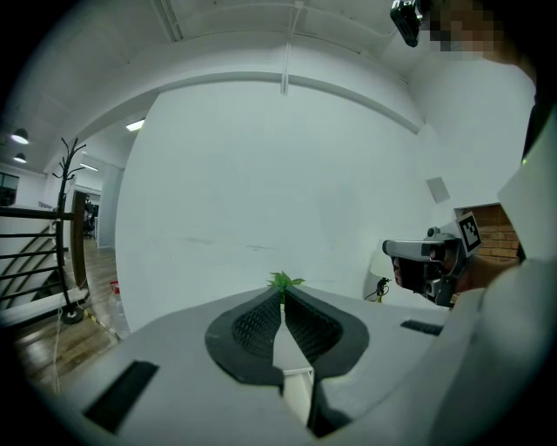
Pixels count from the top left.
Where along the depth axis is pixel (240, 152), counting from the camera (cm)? 61.8 centimetres
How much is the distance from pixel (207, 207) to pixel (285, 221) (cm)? 39.0 centimetres
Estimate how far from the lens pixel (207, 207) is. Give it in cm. 59.5 centimetres
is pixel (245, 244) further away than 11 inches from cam yes
